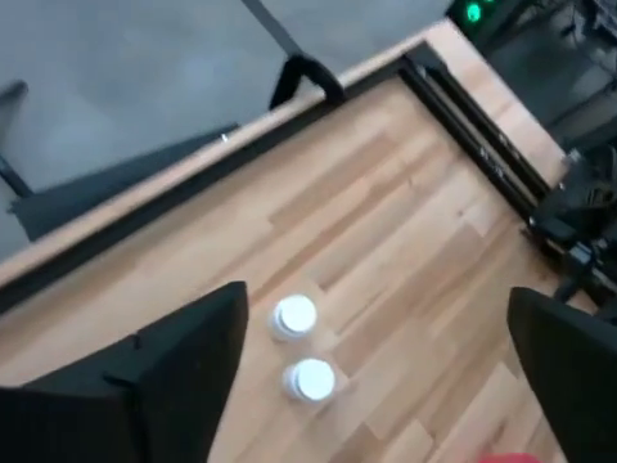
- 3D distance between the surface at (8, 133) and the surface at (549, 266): 1.49 m
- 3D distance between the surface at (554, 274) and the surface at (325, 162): 0.40 m
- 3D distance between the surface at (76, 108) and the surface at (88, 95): 0.06 m
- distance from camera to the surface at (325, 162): 0.57 m
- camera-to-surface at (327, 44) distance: 1.82 m
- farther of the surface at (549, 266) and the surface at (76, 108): the surface at (76, 108)
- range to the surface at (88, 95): 1.42 m
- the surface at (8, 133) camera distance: 1.32 m
